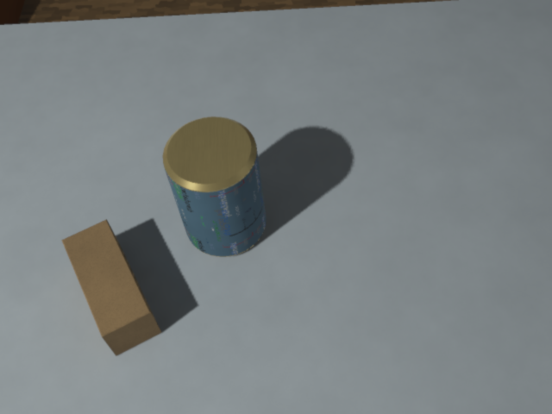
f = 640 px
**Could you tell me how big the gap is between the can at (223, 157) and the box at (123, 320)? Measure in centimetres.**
About 5.7 cm

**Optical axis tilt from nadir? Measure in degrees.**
About 33 deg

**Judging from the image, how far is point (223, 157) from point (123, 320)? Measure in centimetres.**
About 14.8 cm

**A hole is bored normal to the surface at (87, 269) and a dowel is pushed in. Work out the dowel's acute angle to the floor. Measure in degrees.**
About 90 deg

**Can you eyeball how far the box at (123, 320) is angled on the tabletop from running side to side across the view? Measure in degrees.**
About 61 deg

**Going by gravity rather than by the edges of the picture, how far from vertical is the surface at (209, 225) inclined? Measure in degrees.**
About 0 deg

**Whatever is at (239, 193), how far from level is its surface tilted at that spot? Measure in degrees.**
About 90 deg

